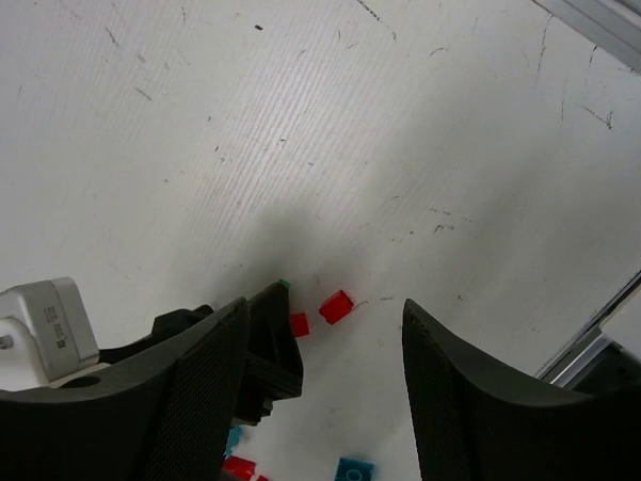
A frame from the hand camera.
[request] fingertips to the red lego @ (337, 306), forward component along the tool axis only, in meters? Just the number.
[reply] 0.09
